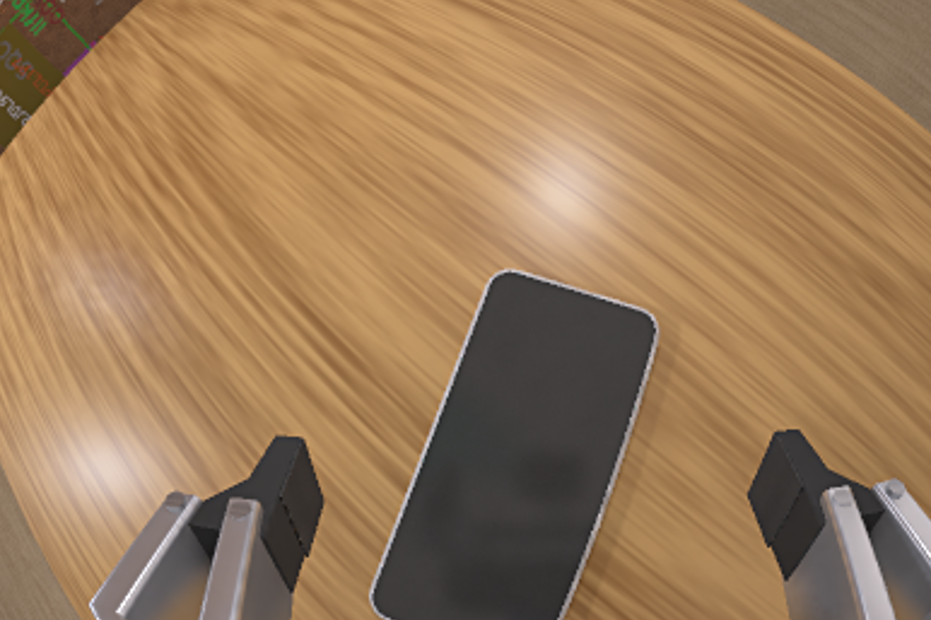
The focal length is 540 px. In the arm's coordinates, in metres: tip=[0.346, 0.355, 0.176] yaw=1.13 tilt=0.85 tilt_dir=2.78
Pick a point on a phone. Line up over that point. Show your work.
Phone: at (517, 469)
Where the gripper would land if lowered vertically: (547, 475)
Offset right in the picture ~ -0.011 m
Offset up in the picture ~ 0.002 m
Picture right, in the arm's axes = (cos(yaw), sin(yaw)) = (cos(1.13), sin(1.13)) = (0.427, 0.904)
Picture up, in the arm's axes = (-sin(yaw), cos(yaw)) = (-0.904, 0.427)
Move = offset right * picture right + offset up * picture up = -0.011 * (0.427, 0.904) + 0.002 * (-0.904, 0.427) = (-0.007, -0.009) m
Target = tip + move = (0.346, 0.355) + (-0.007, -0.009) = (0.339, 0.346) m
Distance to move = sqrt((-0.007)**2 + (-0.009)**2) = 0.011 m
Already lined up (within 0.02 m)? 0.011 < 0.02, so yes
